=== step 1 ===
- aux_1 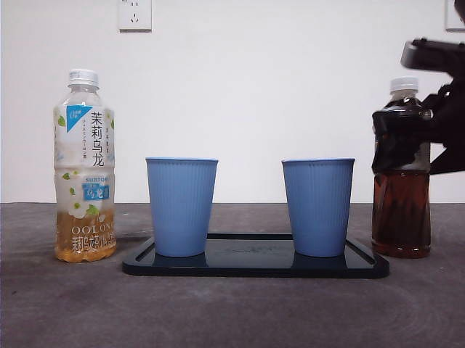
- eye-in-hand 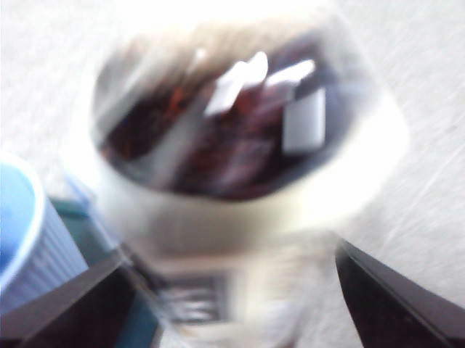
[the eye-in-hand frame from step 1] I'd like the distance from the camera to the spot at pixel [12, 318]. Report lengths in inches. ~2.9 inches
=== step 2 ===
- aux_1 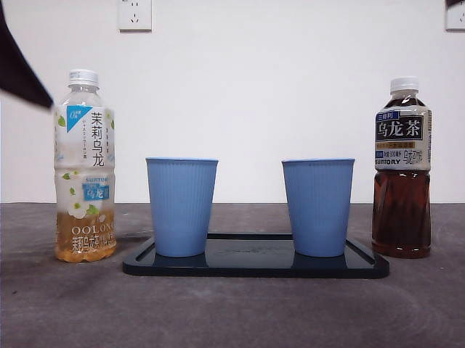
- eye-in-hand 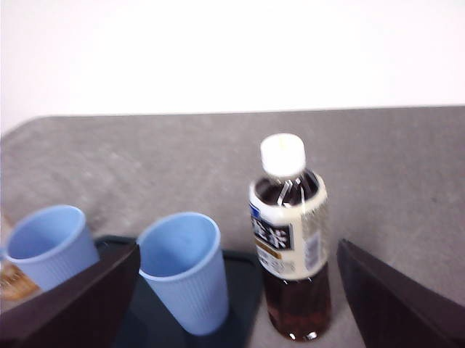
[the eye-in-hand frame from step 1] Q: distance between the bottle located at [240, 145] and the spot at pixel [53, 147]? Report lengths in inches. ~6.5 inches
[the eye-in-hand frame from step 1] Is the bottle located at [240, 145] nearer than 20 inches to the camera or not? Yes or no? yes
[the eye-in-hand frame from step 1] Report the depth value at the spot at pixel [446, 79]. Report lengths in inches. ~13.3 inches
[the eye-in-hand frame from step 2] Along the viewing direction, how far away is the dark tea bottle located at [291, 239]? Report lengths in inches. ~9.5 inches
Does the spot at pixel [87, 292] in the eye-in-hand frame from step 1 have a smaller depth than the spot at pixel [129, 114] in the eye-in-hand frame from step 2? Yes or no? yes
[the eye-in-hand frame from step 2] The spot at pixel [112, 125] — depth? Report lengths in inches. ~32.3 inches
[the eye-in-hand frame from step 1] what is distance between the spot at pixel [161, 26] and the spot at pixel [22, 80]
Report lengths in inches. ~6.9 inches
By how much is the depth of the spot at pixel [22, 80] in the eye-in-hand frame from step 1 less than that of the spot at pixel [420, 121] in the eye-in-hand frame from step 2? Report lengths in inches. 9.9 inches
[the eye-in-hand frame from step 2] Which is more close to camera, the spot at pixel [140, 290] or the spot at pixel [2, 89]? the spot at pixel [140, 290]
